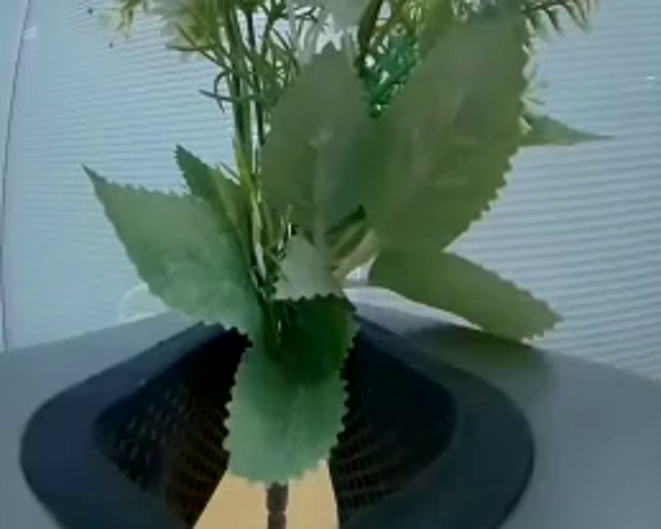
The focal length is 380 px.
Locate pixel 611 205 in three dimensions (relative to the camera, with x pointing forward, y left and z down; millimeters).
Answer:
(722, -581, -80)

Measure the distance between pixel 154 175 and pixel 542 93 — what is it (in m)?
0.91

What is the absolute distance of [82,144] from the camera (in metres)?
0.90

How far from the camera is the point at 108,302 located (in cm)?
95.3

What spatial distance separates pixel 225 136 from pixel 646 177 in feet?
3.06

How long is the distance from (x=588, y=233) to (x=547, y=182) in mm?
137

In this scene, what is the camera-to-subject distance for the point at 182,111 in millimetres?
832

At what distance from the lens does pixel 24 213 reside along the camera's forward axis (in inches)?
38.13

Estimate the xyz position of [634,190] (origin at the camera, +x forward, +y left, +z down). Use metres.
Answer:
(0.708, -0.637, -0.104)

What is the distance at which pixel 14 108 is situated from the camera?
925mm

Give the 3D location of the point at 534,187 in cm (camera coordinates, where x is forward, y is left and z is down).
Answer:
(74.2, -41.7, -13.2)

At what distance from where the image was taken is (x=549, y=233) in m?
0.76

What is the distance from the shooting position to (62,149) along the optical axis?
91.1 centimetres

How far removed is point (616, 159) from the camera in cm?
70.2

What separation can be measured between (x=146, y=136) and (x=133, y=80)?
6.50 inches

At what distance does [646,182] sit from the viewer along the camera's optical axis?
70.0cm

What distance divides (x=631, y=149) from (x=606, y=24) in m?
0.28
